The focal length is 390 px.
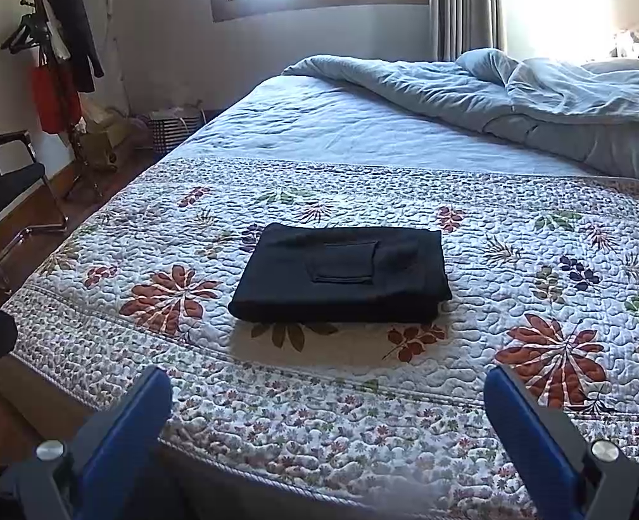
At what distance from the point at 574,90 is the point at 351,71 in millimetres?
923

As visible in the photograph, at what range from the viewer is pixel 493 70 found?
122.2 centimetres

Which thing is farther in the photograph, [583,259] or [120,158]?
[120,158]

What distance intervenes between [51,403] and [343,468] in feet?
1.711

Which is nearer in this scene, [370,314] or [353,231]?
[370,314]

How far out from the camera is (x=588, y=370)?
0.437 m

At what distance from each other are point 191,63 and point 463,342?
2.702 meters

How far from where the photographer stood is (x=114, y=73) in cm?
245.2

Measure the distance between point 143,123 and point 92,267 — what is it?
7.334 ft

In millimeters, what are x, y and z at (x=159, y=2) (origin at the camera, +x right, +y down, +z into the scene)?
(-1144, -1820, 2140)

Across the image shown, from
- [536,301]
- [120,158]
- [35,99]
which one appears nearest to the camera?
[536,301]

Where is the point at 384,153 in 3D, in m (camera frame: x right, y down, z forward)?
(0.188, -0.308, 1.090)

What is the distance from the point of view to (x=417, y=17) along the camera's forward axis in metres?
1.895

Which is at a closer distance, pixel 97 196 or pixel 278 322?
pixel 278 322

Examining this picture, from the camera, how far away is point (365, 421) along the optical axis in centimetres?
45.4

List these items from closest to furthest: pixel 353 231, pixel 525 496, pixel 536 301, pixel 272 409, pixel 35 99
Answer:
pixel 525 496 → pixel 272 409 → pixel 536 301 → pixel 353 231 → pixel 35 99

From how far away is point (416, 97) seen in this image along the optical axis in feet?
4.198

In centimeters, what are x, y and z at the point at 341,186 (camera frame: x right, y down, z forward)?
(5.2, -17.9, 94.3)

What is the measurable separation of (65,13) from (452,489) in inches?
101.16

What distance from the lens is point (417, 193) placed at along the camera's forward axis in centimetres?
86.9

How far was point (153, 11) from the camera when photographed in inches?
86.37

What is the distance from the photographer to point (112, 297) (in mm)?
662

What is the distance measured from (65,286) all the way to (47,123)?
1888 mm
